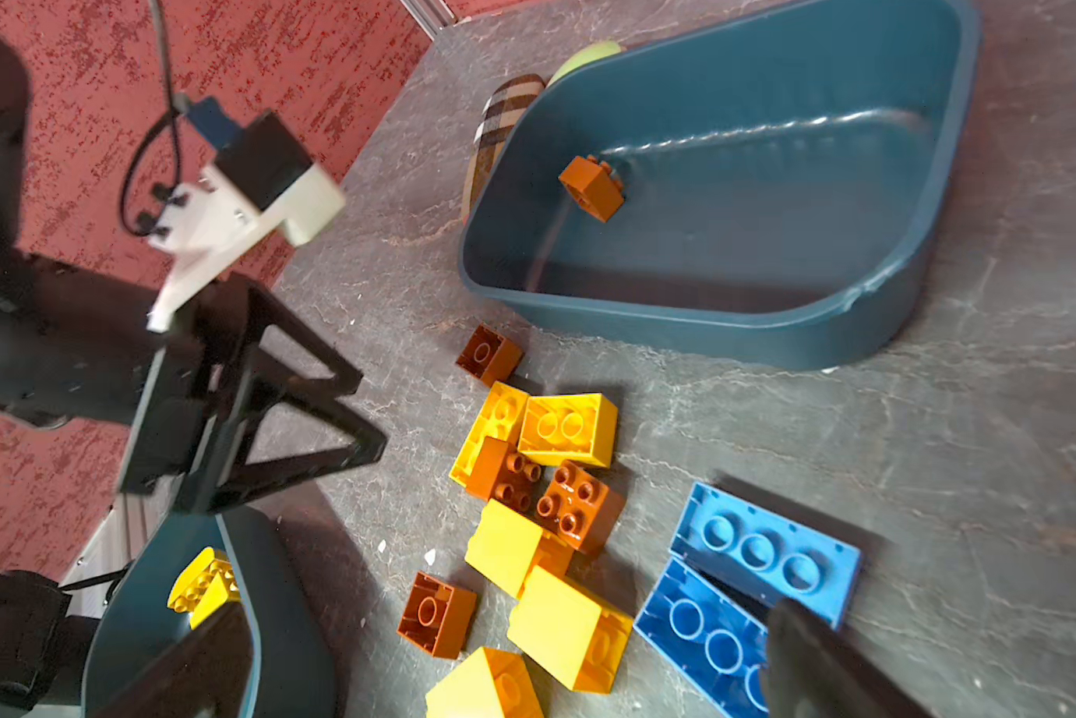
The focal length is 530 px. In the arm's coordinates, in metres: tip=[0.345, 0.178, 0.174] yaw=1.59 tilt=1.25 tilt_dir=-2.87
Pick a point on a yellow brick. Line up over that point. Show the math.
Yellow brick: at (485, 714)
Spot straight below the gripper: (735, 709)
Error right in the image ≈ -0.104 m
Error up in the image ≈ 0.005 m
Image right, in the arm's axes = (cos(yaw), sin(yaw)) = (cos(1.59), sin(1.59)) = (-0.019, 1.000)
Image up, in the arm's axes = (-sin(yaw), cos(yaw)) = (-1.000, -0.019)
Move = error right × image right + error up × image up = -0.104 × (-0.019, 1.000) + 0.005 × (-1.000, -0.019) = (-0.003, -0.104) m
Target = tip + move = (0.345, 0.178) + (-0.003, -0.104) = (0.342, 0.074) m
Length of the move = √((-0.003)² + (-0.104)²) = 0.104 m
Lined up before the move (within 0.02 m)? 0.104 ≥ 0.02, so no
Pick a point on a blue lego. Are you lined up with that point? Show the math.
Blue lego: at (744, 546)
Spot straight below the gripper: (735, 709)
Error right in the image ≈ 0.016 m
Error up in the image ≈ 0.052 m
Image right, in the arm's axes = (cos(yaw), sin(yaw)) = (cos(1.59), sin(1.59)) = (-0.019, 1.000)
Image up, in the arm's axes = (-sin(yaw), cos(yaw)) = (-1.000, -0.019)
Move = error right × image right + error up × image up = 0.016 × (-0.019, 1.000) + 0.052 × (-1.000, -0.019) = (-0.052, 0.015) m
Target = tip + move = (0.345, 0.178) + (-0.052, 0.015) = (0.293, 0.193) m
Length of the move = √((-0.052)² + 0.015²) = 0.054 m
Lined up (within 0.02 m)? 0.054 ≥ 0.02, so no
